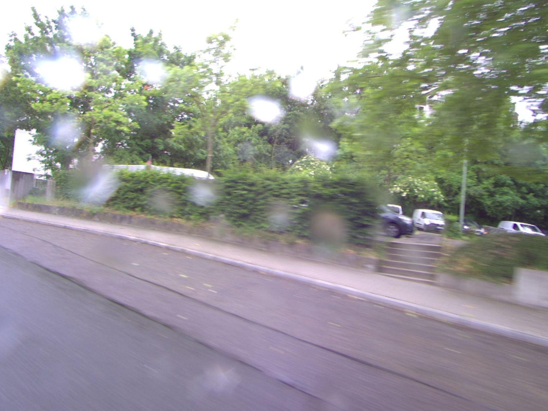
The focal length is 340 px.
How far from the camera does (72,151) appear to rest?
21.8 m

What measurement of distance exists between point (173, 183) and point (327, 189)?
6.45 m

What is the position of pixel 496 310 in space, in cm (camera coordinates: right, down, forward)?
(436, 199, 634)

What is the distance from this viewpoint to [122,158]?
20.4m

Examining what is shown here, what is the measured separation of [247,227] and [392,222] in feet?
22.4

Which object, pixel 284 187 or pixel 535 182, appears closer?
pixel 535 182

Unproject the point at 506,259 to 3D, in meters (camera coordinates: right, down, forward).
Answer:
(5.21, 1.16, 7.26)

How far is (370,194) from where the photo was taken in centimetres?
962

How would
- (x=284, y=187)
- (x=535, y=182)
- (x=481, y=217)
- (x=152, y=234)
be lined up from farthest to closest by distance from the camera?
(x=481, y=217)
(x=152, y=234)
(x=284, y=187)
(x=535, y=182)

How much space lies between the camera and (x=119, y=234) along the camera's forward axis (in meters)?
11.4

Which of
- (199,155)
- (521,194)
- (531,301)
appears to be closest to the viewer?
(531,301)

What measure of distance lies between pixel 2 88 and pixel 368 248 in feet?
68.6

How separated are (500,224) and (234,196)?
2820 centimetres

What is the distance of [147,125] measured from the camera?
901 inches

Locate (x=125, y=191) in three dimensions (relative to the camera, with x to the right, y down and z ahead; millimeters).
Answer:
(-6174, -559, 14538)

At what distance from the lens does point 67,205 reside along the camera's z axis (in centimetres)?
1598

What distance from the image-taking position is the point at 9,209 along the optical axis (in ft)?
56.0

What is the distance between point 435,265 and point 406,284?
125 centimetres

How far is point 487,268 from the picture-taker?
7.38m

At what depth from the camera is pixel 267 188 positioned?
11428 millimetres

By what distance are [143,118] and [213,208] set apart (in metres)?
13.2

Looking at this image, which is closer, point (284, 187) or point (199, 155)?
point (284, 187)

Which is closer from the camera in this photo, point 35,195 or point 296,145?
point 35,195
